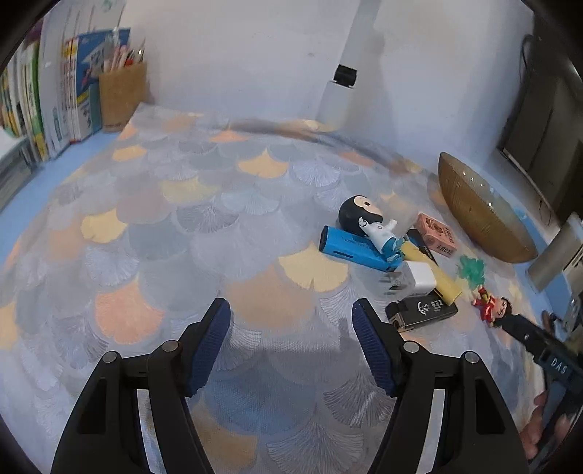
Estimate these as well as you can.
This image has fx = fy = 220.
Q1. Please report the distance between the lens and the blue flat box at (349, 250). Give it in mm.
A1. It's about 176 millimeters away.

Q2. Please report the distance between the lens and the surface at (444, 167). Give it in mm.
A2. It's about 269 millimeters away.

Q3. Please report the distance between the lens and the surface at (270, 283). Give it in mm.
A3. It's about 151 millimeters away.

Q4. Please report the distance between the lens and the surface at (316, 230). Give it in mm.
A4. It's about 199 millimeters away.

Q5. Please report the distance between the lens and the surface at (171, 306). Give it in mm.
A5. It's about 121 millimeters away.

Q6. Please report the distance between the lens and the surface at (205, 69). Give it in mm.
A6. It's about 289 millimeters away.

